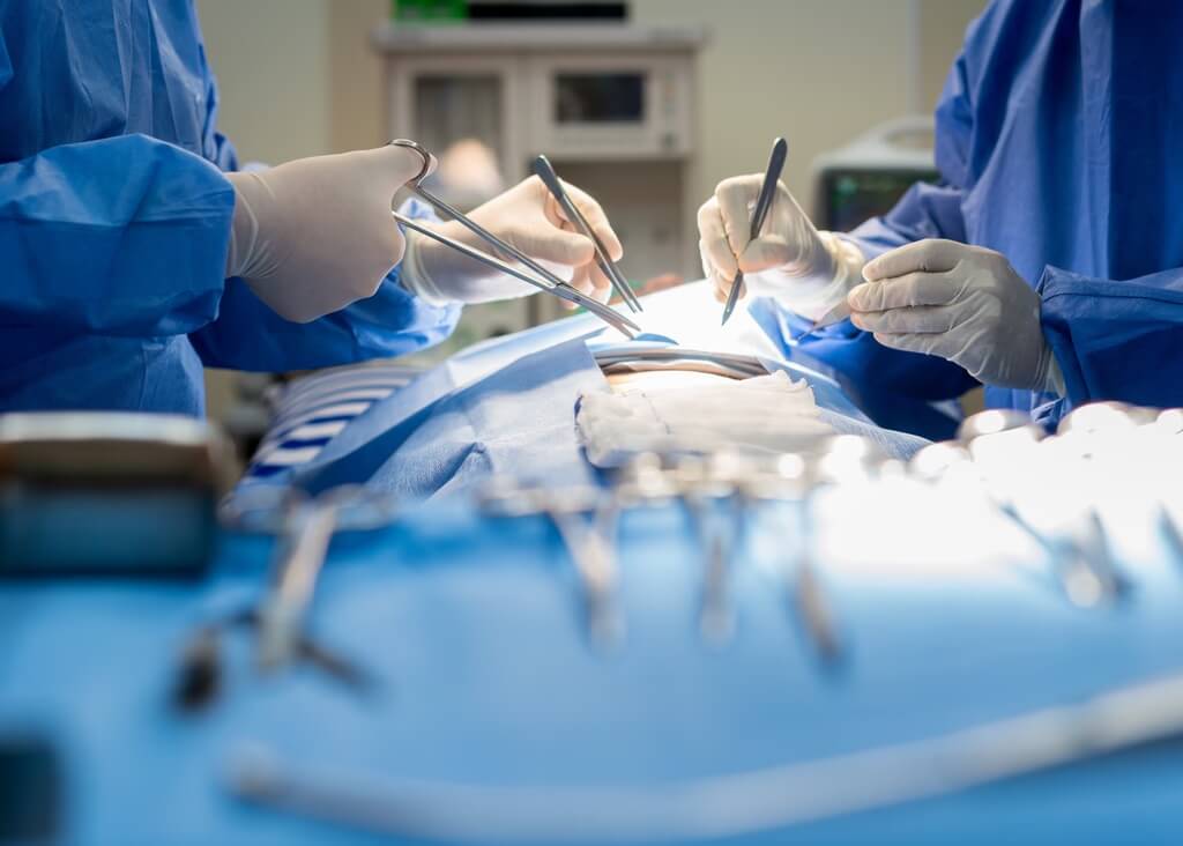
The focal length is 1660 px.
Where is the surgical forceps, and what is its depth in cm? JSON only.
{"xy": [501, 247], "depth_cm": 88.2}
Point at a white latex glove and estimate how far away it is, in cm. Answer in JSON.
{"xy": [521, 231], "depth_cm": 95.6}
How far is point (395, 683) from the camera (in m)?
0.53
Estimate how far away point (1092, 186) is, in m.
0.96
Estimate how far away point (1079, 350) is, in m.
0.87
